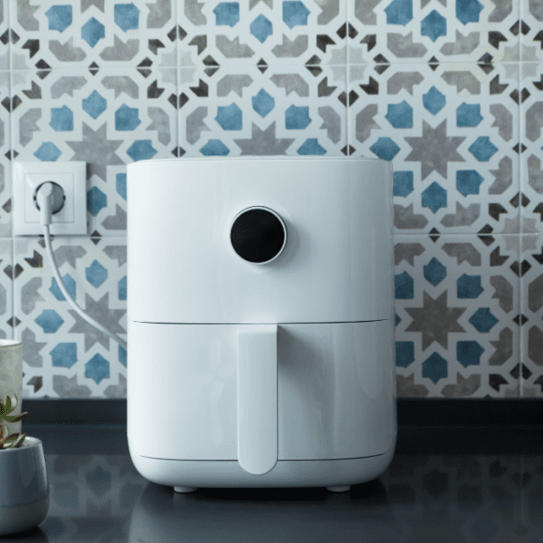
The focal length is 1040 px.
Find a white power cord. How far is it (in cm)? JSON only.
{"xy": [52, 264], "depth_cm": 114.5}
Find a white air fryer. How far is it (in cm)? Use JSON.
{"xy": [259, 321], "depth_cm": 89.2}
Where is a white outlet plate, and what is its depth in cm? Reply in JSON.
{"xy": [70, 192], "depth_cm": 116.2}
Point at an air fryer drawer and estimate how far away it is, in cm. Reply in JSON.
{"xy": [307, 389], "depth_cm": 89.0}
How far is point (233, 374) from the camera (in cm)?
89.1
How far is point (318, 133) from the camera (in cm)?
115.2
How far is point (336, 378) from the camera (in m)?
0.895
